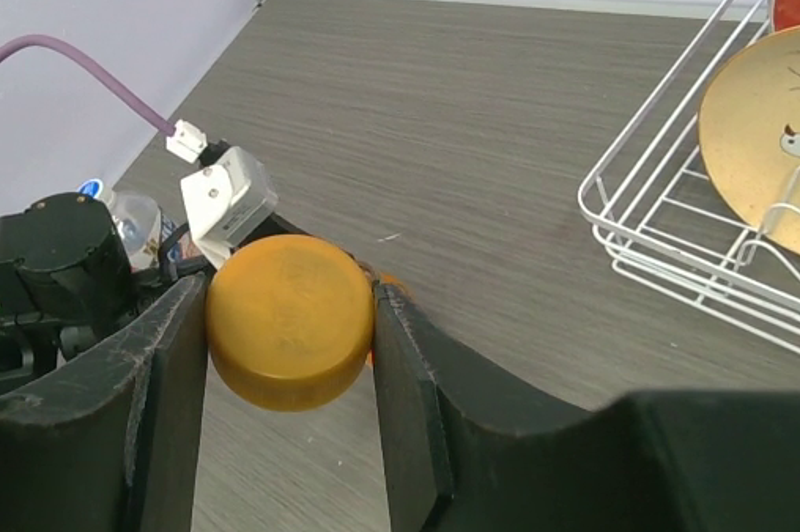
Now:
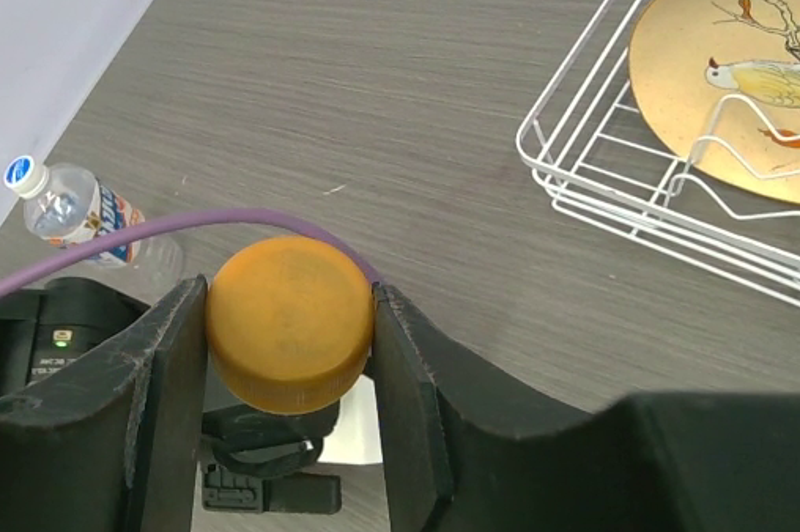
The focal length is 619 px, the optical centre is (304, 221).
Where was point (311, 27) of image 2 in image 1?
[375, 80]
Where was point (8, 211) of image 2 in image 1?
hidden
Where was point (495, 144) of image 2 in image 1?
[555, 202]
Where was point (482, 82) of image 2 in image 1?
[544, 141]
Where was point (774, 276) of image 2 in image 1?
out of view
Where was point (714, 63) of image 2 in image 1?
[790, 131]
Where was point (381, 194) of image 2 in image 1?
[436, 245]
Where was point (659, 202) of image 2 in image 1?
[727, 267]
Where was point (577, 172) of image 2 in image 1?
[640, 232]
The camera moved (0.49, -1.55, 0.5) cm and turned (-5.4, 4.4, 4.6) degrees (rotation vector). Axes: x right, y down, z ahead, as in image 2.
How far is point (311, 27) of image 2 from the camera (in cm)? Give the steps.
In image 1: (375, 80)
Lens distortion: small
Without the rotation = (375, 80) rotated by (5.4, -4.4, -4.6) degrees = (314, 15)
Shift in y = 15 - 27 = -12 px
Pixels from centre = 15 - 221 = -206 px
Depth = (focal length * move down - pixels from centre * move ahead) / shift = (619 * (-1.55) - (-206) * 0.5) / (-12) = (-959.45 - (-103)) / (-12) = -856.45 / (-12) = 71.4 cm
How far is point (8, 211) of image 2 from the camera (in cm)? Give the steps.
In image 1: hidden, so can't triangulate
Estimated depth ~ 79.8 cm
